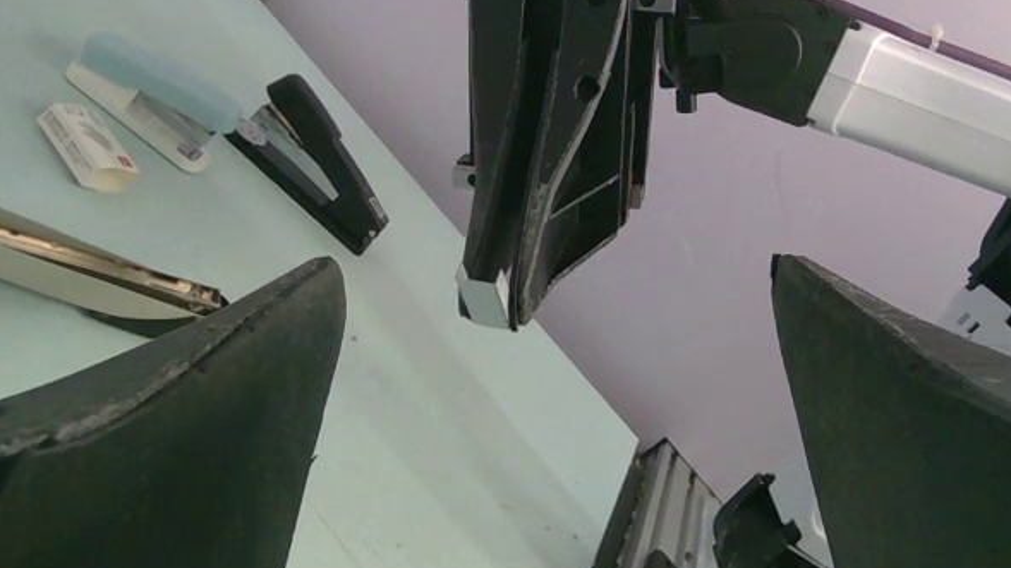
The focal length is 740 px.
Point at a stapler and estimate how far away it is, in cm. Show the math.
Pixel: (285, 139)
Edges: (263, 107), (387, 221)
Apparent size = √((387 − 263)² + (221 − 107)²) = 168 px
Actual size ≈ 13.5 cm
Distance = focal length × actual size / apparent size = 740 × 13.5 / 168 = 59.5 cm
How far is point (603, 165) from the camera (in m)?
0.277
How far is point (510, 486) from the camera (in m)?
0.541
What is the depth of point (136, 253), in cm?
42.1
